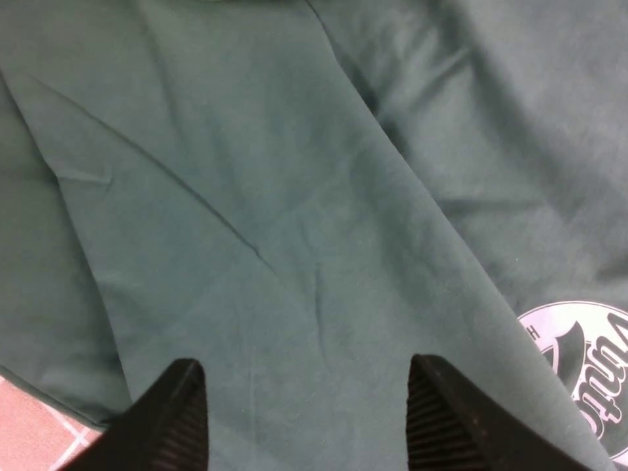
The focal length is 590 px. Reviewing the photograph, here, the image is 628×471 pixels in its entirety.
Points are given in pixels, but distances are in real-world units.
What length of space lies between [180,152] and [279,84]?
5.8 centimetres

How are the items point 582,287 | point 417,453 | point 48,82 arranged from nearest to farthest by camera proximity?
point 417,453 < point 582,287 < point 48,82

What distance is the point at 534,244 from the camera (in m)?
0.263

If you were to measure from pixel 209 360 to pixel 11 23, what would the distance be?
0.205m

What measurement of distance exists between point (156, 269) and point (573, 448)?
19.6 centimetres

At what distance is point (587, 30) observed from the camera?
0.272 metres

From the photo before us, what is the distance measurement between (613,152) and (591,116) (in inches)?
0.72

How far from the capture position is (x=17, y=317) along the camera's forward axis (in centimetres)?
27.9

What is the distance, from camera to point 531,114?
271mm

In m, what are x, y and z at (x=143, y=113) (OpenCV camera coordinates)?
(-0.084, -0.060, 0.291)

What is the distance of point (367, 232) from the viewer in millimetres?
269

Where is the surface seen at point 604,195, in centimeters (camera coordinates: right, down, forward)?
(12.5, -1.7, 26.3)

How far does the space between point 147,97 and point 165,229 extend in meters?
0.068

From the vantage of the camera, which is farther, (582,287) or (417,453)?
(582,287)

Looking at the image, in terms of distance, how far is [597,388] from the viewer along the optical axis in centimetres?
25.1

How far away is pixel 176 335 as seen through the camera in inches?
10.60

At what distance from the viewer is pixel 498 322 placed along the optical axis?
0.258m

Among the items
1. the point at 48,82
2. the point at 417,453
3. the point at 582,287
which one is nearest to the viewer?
the point at 417,453

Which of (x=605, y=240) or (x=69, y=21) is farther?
(x=69, y=21)

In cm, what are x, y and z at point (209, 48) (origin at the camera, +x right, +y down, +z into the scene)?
(-5.2, -9.2, 29.3)

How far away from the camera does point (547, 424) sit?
25.0 cm

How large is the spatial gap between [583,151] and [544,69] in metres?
0.041

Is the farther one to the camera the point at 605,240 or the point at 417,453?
the point at 605,240
